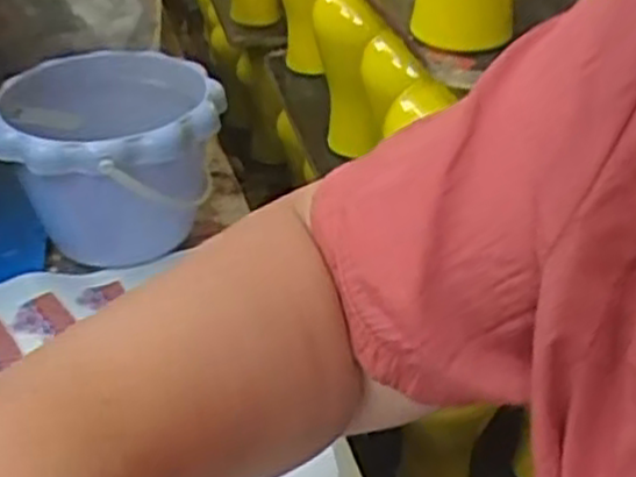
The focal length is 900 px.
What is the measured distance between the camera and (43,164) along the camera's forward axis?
1.905 ft

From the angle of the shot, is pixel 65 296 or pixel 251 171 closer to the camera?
pixel 65 296

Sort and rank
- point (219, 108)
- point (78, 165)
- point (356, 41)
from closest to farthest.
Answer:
point (78, 165)
point (219, 108)
point (356, 41)

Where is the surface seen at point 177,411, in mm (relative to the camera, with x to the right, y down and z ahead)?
(-38, 46, 244)

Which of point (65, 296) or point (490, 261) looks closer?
point (490, 261)

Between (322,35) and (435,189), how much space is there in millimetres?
623

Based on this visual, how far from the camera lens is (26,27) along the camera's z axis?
88.8 centimetres

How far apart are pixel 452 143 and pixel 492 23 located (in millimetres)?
322

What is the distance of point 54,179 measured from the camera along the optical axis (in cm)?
58.8

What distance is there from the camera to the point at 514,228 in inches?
10.98

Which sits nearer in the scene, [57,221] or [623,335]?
[623,335]

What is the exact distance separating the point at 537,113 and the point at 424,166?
0.04 meters

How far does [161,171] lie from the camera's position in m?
0.60

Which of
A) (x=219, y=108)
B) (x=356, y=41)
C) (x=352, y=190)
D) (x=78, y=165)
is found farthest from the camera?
(x=356, y=41)

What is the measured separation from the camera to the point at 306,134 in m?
1.08

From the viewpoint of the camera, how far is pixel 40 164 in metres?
0.58

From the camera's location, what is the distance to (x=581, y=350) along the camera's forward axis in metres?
0.28

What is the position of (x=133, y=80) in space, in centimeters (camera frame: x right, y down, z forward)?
(-14.4, -12.3, 70.3)

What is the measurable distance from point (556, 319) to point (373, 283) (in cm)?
6.5

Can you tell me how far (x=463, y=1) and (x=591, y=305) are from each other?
0.35 m

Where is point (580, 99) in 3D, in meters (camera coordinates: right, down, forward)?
(0.074, -0.039, 0.252)

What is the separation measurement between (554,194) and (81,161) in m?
0.39

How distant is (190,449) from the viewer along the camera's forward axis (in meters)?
0.25
